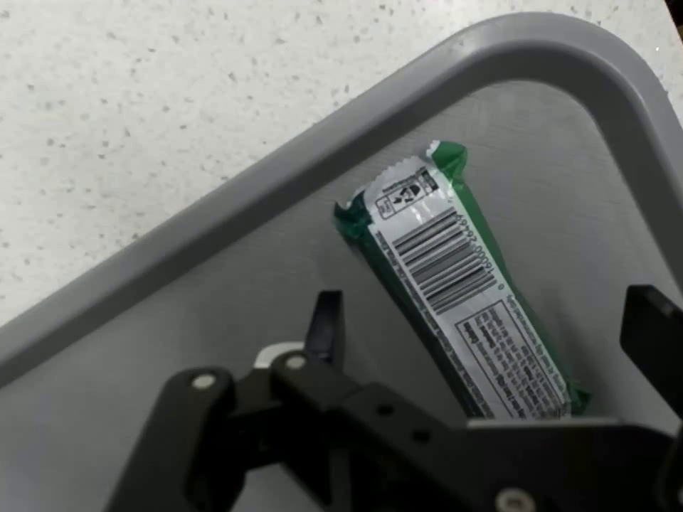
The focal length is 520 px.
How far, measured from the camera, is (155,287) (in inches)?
8.28

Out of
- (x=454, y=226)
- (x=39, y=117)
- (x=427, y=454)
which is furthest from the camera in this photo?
(x=39, y=117)

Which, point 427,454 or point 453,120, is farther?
point 453,120

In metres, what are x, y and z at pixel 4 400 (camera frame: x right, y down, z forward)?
(-0.138, 0.060, 0.228)

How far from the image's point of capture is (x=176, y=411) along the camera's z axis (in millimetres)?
100

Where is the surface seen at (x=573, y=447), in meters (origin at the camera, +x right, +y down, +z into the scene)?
(0.040, 0.033, 0.086)

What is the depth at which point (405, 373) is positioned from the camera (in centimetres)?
21.9

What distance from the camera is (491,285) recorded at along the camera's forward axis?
180mm

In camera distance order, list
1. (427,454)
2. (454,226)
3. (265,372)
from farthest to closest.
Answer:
(454,226) → (265,372) → (427,454)

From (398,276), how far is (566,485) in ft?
0.36

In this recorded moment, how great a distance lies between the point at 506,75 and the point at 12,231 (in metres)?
0.20

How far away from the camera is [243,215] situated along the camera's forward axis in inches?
7.65

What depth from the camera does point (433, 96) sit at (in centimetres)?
18.3

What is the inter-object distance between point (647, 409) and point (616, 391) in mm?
18

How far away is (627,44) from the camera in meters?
0.19

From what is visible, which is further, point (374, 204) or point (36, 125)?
point (36, 125)

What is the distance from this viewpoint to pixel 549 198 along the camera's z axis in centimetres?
19.8

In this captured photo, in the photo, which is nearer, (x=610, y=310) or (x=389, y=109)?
(x=389, y=109)

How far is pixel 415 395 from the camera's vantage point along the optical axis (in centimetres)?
22.1

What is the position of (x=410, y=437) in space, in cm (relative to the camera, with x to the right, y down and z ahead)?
(1.1, 2.9, 8.2)

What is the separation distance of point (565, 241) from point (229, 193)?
0.13 m

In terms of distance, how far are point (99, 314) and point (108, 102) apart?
80 mm

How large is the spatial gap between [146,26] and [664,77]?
0.635ft
